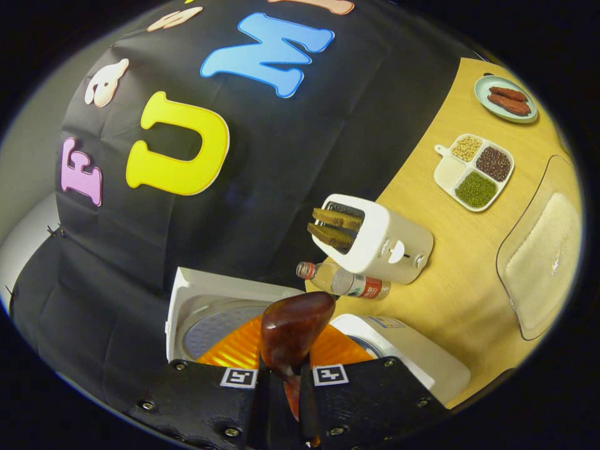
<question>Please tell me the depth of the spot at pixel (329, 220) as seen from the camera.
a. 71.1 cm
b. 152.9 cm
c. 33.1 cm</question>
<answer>c</answer>
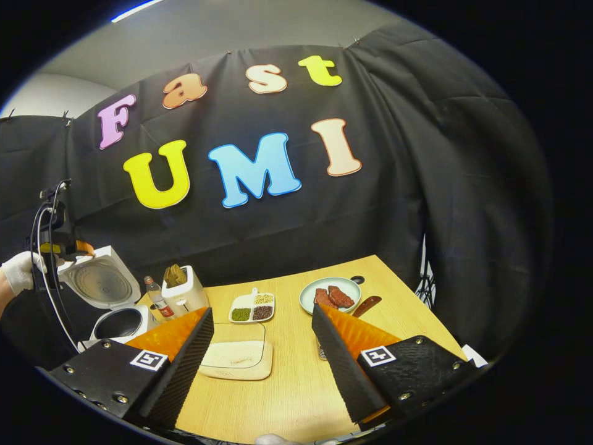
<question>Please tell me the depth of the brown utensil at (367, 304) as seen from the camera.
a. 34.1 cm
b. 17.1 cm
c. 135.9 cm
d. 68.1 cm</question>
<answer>a</answer>
